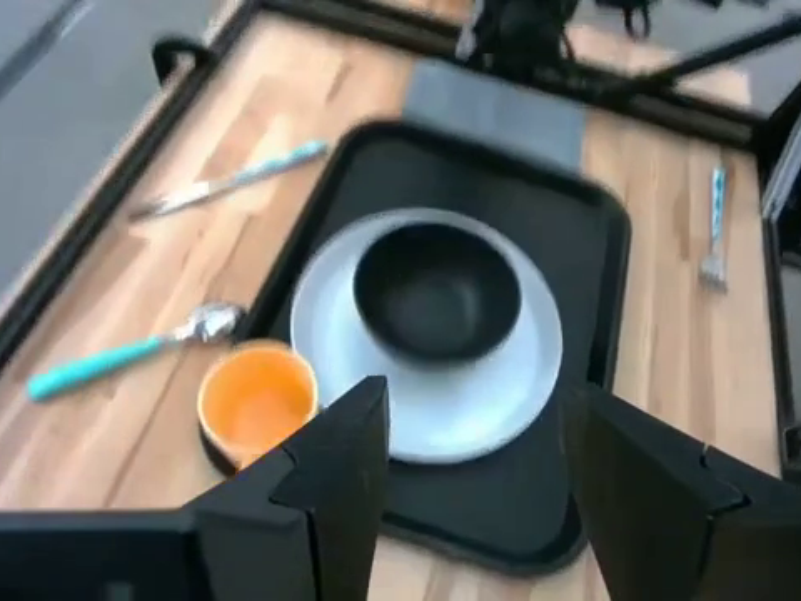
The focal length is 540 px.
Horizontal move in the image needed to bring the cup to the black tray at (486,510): right.
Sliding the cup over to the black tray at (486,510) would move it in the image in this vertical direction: down.
